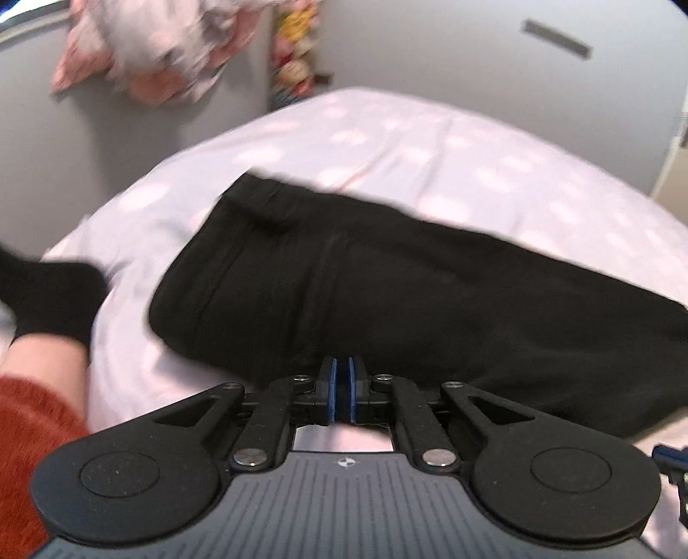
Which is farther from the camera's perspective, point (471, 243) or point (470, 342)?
point (471, 243)

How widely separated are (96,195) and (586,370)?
1415mm

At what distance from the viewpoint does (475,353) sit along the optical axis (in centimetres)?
20.7

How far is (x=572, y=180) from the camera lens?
1.997ft

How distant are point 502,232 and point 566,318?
154 millimetres

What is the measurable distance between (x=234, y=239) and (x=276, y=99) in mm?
1896

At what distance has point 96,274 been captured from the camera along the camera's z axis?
233mm

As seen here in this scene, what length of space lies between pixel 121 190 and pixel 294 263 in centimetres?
125.3

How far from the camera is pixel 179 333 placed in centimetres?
17.4

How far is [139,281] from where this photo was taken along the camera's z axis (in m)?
0.25

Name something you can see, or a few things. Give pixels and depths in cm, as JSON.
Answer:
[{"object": "bed", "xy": [473, 142], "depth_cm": 62.9}, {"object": "long black garment", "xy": [387, 275], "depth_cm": 22.5}]

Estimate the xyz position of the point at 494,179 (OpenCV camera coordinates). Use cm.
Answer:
(25.8, -18.8, 49.0)

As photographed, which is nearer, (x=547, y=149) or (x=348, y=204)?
(x=348, y=204)

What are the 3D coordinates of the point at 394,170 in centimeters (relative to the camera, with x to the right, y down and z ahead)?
(7.3, -17.5, 45.2)

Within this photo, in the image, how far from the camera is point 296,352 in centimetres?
18.7

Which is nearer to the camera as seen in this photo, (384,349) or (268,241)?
(384,349)

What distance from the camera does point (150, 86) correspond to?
79.4 centimetres

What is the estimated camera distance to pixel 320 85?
1763 millimetres
